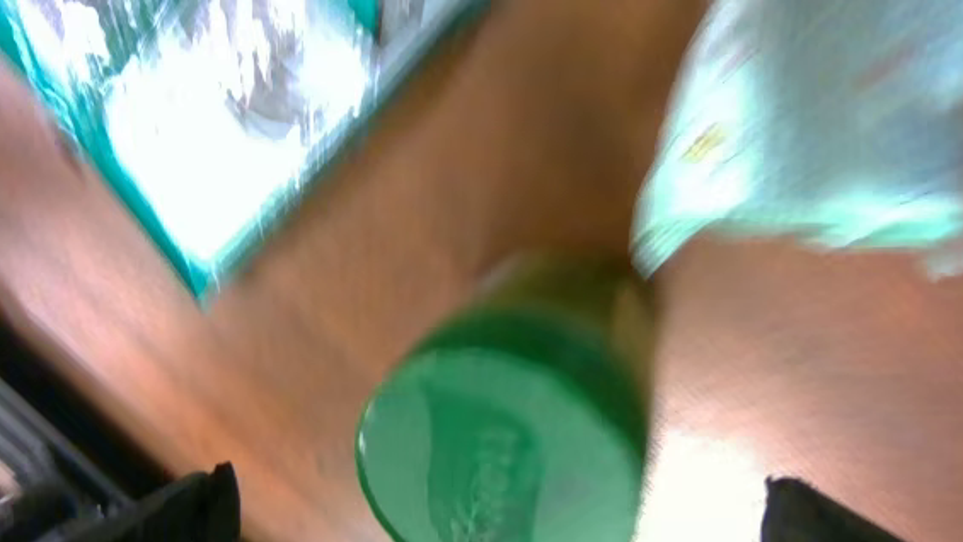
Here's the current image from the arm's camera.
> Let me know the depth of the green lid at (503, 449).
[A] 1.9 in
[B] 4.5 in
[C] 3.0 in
B
